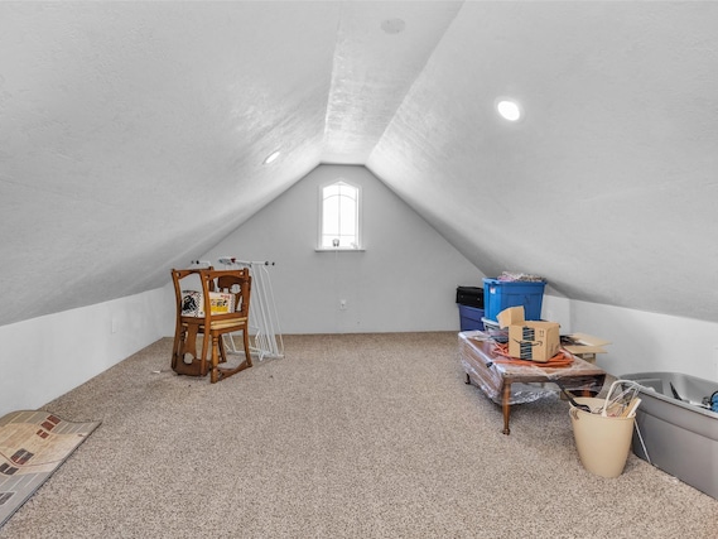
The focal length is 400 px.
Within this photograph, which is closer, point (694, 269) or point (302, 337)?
point (694, 269)

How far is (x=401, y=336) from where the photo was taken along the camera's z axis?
5.16 meters

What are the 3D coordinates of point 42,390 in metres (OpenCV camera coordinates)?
(-2.14, 0.82, 2.80)

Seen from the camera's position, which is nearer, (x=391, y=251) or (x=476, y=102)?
(x=476, y=102)

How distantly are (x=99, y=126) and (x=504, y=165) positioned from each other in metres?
2.11

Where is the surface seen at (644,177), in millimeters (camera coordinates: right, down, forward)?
(1257, -405, 1707)

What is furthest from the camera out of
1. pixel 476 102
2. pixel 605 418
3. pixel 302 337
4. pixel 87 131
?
pixel 302 337

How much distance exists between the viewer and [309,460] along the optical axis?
6.77 ft

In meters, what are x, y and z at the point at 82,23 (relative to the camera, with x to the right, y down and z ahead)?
(-0.69, -0.61, 1.02)

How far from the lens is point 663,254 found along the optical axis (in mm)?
2094

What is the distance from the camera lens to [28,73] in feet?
3.45

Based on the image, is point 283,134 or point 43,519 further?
point 283,134

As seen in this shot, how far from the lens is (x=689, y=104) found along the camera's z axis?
1287 millimetres

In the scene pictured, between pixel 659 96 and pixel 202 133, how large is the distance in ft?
6.40

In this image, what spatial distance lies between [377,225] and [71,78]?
4343 millimetres

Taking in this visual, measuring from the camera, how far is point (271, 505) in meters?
1.69

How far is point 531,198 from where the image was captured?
2.57m

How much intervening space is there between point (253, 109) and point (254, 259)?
3.28 m

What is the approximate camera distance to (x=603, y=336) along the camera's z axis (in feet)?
11.2

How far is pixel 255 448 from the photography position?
219 cm

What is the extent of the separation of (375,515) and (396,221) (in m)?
4.16

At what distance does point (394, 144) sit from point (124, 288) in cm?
281

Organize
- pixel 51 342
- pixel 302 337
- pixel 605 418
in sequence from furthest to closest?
1. pixel 302 337
2. pixel 51 342
3. pixel 605 418
